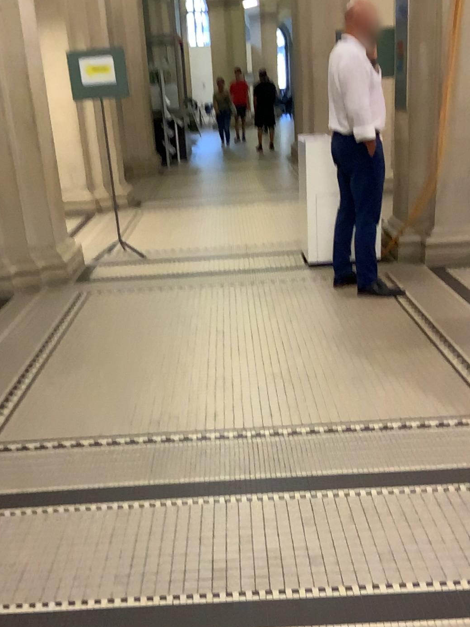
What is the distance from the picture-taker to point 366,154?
4881 mm

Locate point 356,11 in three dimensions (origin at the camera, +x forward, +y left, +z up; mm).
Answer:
(4785, -784, 1946)

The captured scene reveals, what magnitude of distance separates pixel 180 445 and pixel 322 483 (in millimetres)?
661

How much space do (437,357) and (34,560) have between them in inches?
89.0

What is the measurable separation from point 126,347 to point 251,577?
217cm

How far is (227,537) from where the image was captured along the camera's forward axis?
2.36m

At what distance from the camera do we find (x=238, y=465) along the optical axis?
2809mm

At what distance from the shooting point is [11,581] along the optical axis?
2.20 metres

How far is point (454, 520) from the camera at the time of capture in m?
2.38

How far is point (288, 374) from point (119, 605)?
174 cm

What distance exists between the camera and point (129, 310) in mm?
4766

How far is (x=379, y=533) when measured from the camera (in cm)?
233

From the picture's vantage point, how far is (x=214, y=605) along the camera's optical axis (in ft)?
6.71

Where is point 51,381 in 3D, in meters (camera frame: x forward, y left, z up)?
(3.72, 0.95, -0.35)

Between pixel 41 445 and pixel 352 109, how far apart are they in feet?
9.88

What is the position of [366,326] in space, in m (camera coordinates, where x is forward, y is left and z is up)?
(4.19, -0.76, -0.08)

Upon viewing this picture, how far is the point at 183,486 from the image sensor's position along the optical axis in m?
2.68
